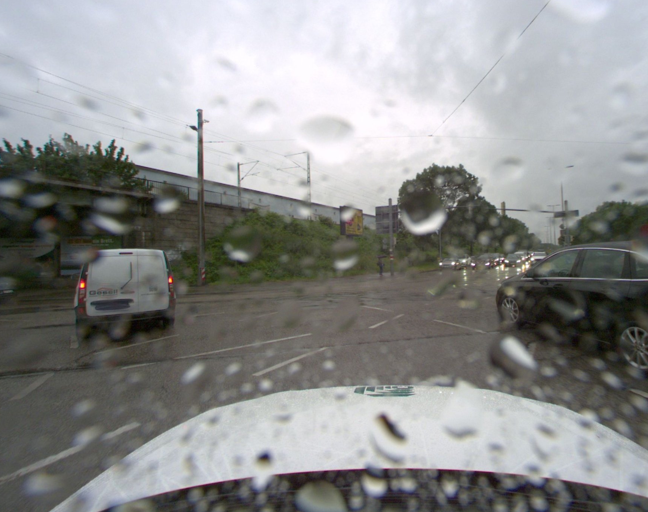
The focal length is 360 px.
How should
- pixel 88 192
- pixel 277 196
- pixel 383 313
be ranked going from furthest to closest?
pixel 277 196
pixel 88 192
pixel 383 313

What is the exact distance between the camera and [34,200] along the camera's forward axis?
23038mm

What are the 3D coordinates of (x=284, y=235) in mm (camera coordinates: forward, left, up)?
(32803, 3260, 1804)

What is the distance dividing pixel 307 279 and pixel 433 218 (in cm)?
2399

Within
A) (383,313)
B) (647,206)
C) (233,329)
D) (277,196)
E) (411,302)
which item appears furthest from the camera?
(277,196)

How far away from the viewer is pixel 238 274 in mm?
27653

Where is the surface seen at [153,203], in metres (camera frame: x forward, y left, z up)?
(27.86, 11.84, 3.70)

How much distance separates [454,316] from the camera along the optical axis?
7.74m

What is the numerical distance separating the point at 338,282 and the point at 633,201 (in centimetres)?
4805

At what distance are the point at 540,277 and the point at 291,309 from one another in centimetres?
648

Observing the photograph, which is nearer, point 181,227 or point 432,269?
point 181,227

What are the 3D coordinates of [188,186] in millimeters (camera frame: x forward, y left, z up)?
(61905, 21088, 11112)

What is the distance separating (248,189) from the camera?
7214 cm

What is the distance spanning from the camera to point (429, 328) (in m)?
6.76

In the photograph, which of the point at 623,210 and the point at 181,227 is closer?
the point at 181,227

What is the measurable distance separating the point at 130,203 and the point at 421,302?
79.5 ft

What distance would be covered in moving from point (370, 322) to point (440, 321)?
1473mm

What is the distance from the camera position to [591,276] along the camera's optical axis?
4.60 meters

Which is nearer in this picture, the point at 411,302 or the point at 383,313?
the point at 383,313

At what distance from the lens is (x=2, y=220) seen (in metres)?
26.8

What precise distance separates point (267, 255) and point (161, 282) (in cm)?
2139

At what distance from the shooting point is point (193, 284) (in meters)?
8.37

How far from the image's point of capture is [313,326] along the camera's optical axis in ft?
25.2
